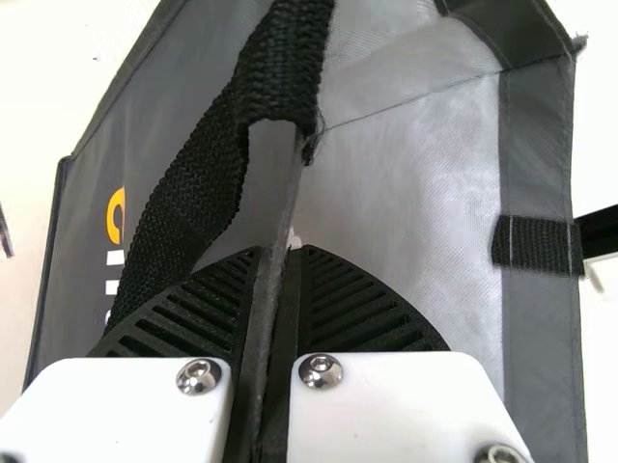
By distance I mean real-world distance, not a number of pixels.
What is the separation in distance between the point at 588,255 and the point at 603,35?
25.6cm

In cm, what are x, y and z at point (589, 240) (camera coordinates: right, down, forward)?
(23.0, 0.8, 30.8)

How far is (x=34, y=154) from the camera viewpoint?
17.31 inches

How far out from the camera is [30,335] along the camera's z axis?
0.389 m

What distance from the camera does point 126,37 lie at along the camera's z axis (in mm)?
553

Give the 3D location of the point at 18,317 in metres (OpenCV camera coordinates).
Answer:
(-0.302, 0.090, 0.389)

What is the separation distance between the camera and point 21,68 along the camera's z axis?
1.524 feet

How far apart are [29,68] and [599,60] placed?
66.5 centimetres

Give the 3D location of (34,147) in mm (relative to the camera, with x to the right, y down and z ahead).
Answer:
(-326, -99, 444)

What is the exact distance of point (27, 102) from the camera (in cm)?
45.8

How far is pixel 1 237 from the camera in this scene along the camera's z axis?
0.399 meters

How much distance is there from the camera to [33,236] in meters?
0.414

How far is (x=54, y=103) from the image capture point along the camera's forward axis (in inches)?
18.91

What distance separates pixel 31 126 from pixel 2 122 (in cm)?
2.7

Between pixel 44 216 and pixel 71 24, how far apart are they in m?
0.285

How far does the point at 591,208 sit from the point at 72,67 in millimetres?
623

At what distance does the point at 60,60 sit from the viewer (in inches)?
19.55
